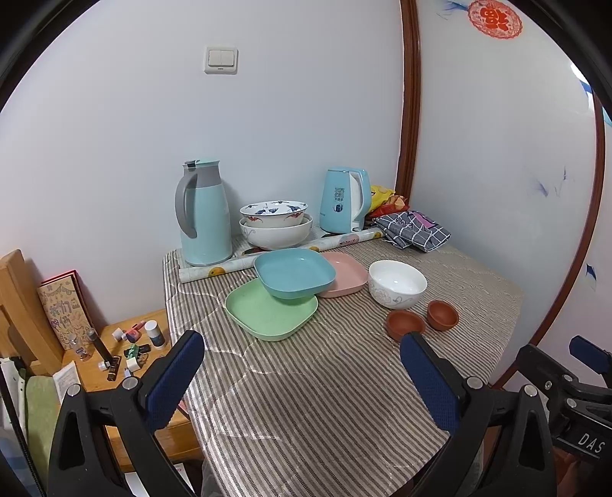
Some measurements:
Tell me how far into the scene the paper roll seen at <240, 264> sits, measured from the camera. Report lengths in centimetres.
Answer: It's 51.6 centimetres away.
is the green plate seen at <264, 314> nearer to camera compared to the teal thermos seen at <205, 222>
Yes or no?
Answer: Yes
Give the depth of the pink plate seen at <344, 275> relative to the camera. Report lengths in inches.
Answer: Approximately 20.9 inches.
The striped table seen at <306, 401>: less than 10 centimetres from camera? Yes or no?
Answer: No
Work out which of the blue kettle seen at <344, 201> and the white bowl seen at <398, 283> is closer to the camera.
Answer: It's the white bowl.
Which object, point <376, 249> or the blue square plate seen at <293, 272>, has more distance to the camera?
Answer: Point <376, 249>.
